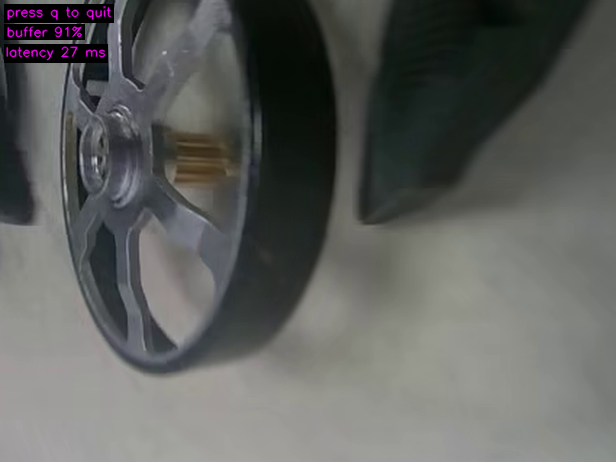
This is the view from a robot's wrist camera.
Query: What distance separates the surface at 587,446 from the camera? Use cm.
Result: approx. 9.2 cm
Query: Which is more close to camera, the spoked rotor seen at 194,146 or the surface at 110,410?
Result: the spoked rotor seen at 194,146
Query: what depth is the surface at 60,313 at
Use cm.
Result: approx. 21.6 cm
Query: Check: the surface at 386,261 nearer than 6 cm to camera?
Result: nope
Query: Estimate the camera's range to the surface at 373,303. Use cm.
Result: approx. 11.0 cm
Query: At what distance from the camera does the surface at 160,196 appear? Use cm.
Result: approx. 11.1 cm
